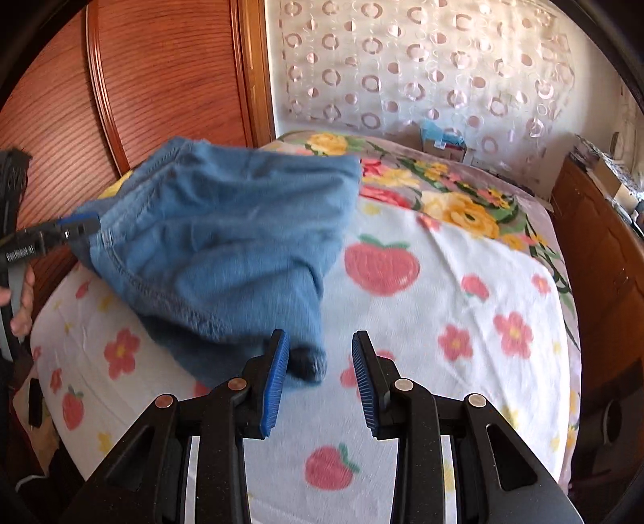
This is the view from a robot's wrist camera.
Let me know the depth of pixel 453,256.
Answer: 25 centimeters
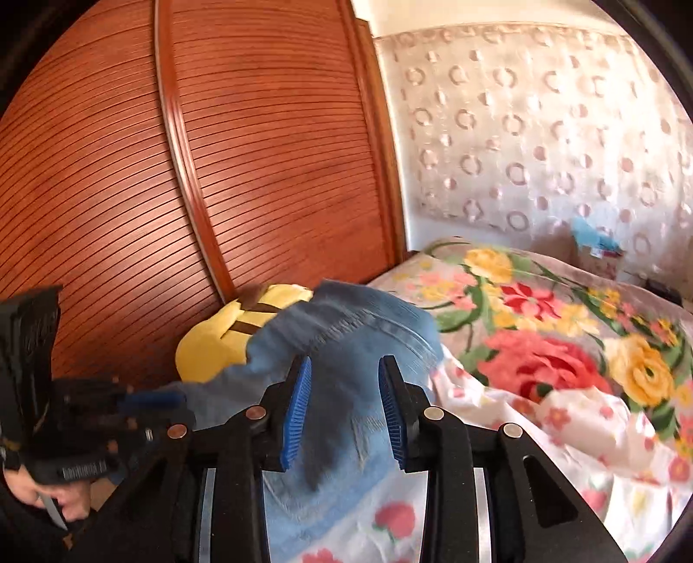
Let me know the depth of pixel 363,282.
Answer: 103 centimeters
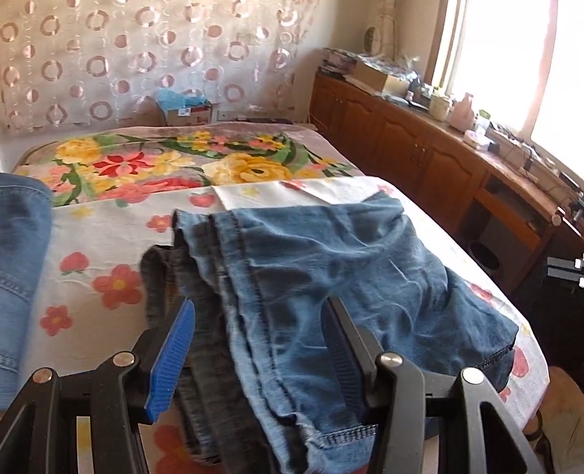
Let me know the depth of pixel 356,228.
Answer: 29 centimeters
